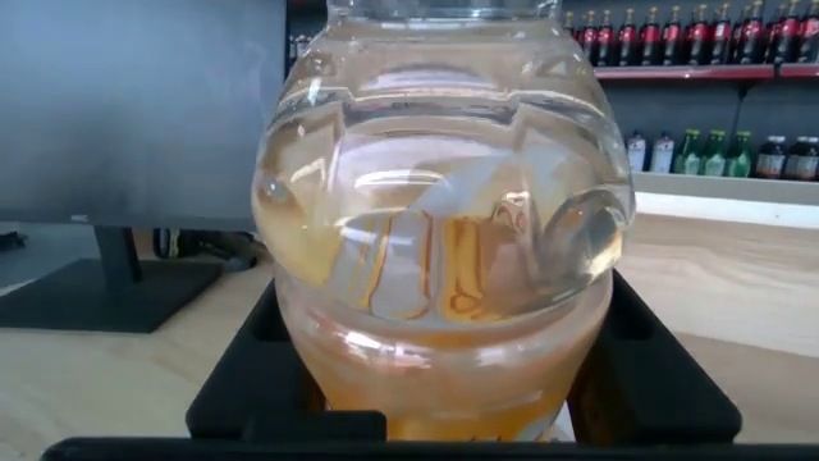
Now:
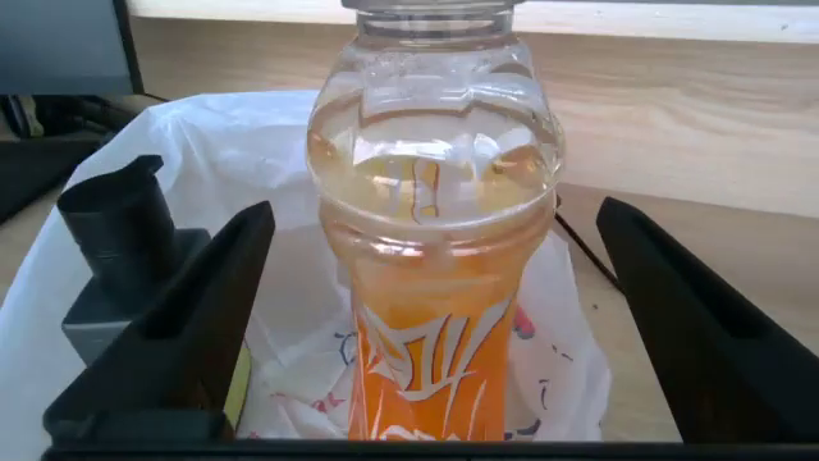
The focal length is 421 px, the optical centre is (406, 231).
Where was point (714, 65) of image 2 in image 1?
[733, 232]
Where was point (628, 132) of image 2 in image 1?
[669, 280]
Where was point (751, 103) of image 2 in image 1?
[770, 262]
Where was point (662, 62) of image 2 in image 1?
[689, 227]
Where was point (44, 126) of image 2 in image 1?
[179, 249]
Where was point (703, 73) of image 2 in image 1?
[724, 237]
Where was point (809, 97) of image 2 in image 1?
[817, 261]
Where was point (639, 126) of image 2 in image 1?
[677, 275]
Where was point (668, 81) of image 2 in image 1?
[697, 242]
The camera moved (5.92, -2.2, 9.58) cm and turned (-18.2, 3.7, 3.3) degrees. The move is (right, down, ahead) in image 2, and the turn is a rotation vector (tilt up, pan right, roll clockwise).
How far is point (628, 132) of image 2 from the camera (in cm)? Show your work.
Match in image 1: (669, 280)
Lens distortion: small
Without the rotation = (669, 280) rotated by (18.2, -3.7, -3.3) degrees = (636, 131)
Disparity in x = 636 - 628 = 8 px, too small to triangulate
Depth ≈ 40.7 cm
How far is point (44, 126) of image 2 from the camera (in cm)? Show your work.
Match in image 1: (179, 249)
Lens distortion: small
Without the rotation = (179, 249) rotated by (18.2, -3.7, -3.3) degrees = (132, 125)
Disparity in x = 132 - 44 = 88 px
Pixels from centre = 132 - 406 = -274 px
Depth = (focal length × move right - pixels from centre × move ahead) / disparity = (421 × 5.92 - (-274) × 9.58) / 88 = (2492.32 - (-2624.92)) / 88 = 5117.24 / 88 = 58.2 cm
